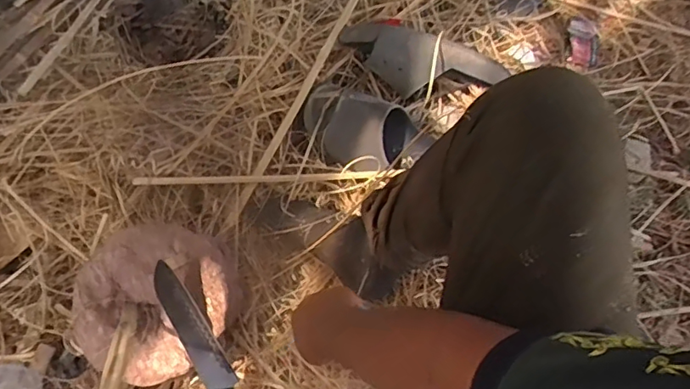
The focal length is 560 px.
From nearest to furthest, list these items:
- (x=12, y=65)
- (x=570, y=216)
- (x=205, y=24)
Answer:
(x=570, y=216)
(x=12, y=65)
(x=205, y=24)

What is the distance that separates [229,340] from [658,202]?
0.697 metres

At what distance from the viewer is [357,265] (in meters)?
0.798

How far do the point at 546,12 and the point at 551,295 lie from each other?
0.753m

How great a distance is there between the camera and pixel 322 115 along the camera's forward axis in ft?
2.942

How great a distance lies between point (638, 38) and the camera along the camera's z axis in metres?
1.010

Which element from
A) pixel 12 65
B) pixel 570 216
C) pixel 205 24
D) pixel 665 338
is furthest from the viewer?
pixel 205 24

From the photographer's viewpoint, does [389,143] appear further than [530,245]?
Yes

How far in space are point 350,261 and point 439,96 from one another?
0.341 m

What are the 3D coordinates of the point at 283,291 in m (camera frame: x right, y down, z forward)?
(-0.092, 0.145, 0.823)

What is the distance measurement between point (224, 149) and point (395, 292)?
34.7 centimetres

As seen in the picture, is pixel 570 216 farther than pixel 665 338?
No

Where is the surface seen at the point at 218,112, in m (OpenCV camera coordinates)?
(-0.195, -0.125, 0.860)

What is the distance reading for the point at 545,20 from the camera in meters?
1.029

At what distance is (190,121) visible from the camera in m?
0.863

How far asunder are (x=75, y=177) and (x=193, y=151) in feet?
0.601

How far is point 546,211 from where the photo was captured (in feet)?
1.392

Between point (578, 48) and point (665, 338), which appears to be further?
point (578, 48)

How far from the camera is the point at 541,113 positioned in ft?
1.424

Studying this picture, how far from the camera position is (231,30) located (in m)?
0.953

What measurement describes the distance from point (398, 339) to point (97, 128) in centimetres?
68.4

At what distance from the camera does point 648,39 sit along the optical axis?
3.311ft

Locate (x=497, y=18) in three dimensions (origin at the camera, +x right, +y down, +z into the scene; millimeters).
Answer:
(275, -317, 1027)
